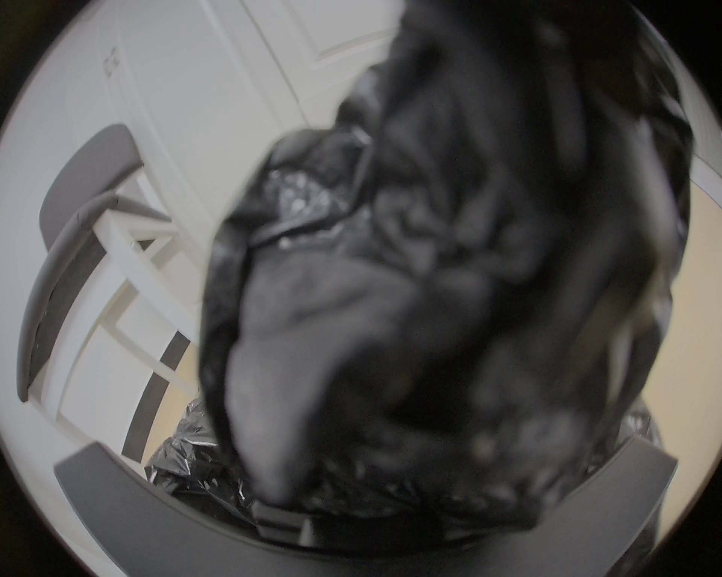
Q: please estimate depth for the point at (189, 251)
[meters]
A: 0.478 m.
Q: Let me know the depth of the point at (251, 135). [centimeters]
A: 30.6 cm.
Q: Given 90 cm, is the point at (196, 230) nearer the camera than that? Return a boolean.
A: True
